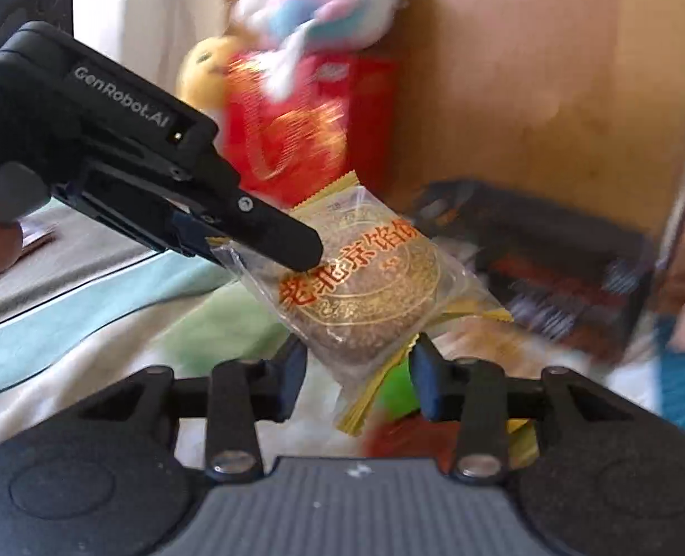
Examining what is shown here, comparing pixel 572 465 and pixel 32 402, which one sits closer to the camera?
pixel 572 465

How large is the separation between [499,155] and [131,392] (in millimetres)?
466

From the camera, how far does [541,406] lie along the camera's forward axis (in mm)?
84

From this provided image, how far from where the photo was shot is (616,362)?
0.262 m

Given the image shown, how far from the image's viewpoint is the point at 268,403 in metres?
0.094

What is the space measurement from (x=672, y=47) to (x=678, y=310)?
272mm

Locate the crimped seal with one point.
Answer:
(366, 404)

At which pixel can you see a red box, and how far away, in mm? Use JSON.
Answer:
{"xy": [305, 124], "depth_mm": 474}

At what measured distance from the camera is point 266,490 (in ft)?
0.170

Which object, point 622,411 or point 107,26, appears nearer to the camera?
point 622,411

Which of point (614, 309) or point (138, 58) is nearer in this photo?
point (614, 309)

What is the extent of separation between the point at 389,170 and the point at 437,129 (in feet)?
0.295

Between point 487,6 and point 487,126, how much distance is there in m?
0.145

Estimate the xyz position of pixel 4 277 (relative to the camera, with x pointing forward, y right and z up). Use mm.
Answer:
(298, -319, -8)

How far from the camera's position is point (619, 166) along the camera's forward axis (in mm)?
364

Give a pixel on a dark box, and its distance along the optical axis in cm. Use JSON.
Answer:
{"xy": [551, 248], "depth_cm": 27.3}

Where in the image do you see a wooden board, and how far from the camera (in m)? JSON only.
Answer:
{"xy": [534, 52], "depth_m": 0.370}

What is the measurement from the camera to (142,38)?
2.207 ft

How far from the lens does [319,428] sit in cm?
21.2

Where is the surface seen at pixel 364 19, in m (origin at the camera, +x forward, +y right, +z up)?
(0.397, 0.023, 0.284)

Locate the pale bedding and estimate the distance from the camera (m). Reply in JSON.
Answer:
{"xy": [58, 365], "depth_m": 0.216}

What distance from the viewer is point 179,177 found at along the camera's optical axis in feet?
0.381

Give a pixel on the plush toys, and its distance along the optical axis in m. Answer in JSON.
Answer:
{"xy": [322, 8], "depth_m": 0.367}
